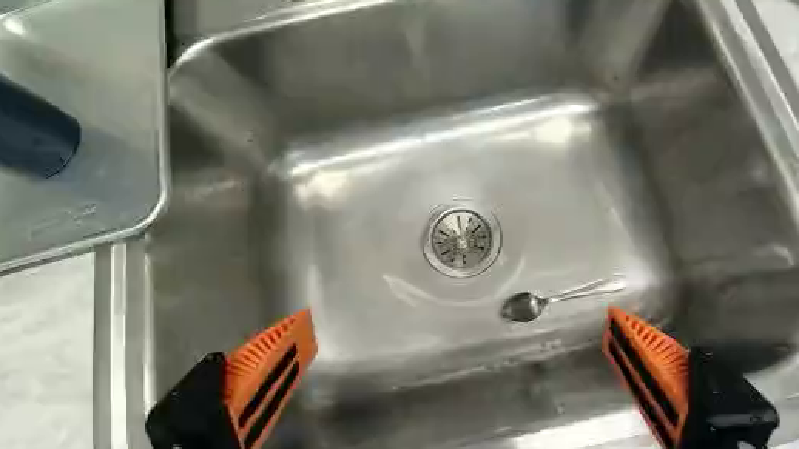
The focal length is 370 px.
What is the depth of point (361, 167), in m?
0.531
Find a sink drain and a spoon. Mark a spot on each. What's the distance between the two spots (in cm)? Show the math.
Sink drain: at (463, 239), depth ~ 51.6 cm
Spoon: at (522, 307), depth ~ 48.9 cm
Gap in the image plane ~ 11.8 cm
Depth gap = 51.6 - 48.9 = 2.7 cm
Total distance = sqrt(gap in the image plane**2 + depth gap**2) = sqrt(11.8**2 + 2.7**2) = 12.1 cm
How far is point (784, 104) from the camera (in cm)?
31.8
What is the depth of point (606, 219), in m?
0.509
